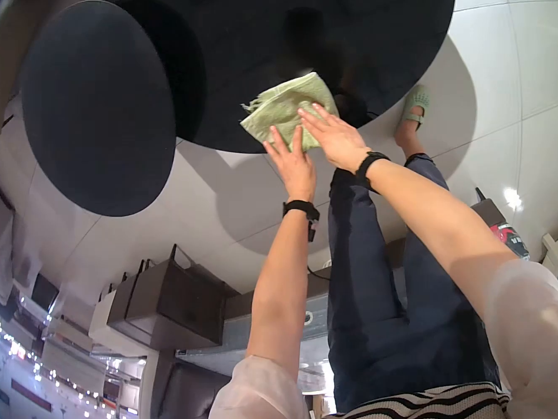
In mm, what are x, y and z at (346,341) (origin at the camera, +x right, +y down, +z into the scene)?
(124, 270, 461)

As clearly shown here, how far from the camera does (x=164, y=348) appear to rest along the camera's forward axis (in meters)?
1.719

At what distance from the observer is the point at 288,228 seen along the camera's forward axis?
16.70 inches

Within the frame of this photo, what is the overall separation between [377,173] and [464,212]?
5.95 inches

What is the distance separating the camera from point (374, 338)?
424 millimetres

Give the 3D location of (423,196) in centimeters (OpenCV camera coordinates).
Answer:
(17.2, -1.5, 27.4)

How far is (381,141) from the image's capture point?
3.215 ft

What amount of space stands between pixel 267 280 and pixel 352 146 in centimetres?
26.6

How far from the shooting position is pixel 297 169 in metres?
0.497

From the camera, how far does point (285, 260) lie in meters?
0.373

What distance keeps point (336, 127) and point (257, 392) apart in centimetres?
44.4

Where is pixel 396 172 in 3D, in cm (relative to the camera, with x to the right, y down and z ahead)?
(16.1, -5.2, 32.7)

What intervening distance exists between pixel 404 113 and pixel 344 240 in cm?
55.5

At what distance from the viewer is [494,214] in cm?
85.1

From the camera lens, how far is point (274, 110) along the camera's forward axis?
494 mm

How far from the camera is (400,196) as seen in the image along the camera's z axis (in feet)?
0.998
